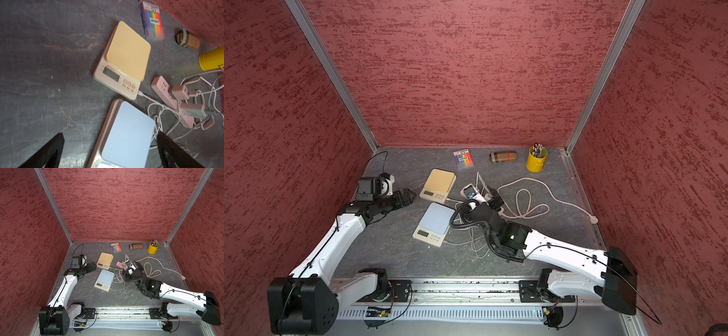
Between the spot at (201, 126) and the blue-topped scale at (128, 131), the one lying at greater depth is the spot at (201, 126).
The straight-line distance between the blue-topped scale at (128, 131) and the pink power strip at (161, 86) is eighteen centimetres.
The Euclidean distance from the yellow-topped scale at (126, 52) to the spot at (182, 131) measures thirty-seven centimetres.
The pink power strip at (161, 86) and the spot at (79, 20) differ in depth, and the closer of them is the spot at (79, 20).
The estimated depth of the yellow-topped scale at (126, 52) from the camera is twenty-five centimetres.
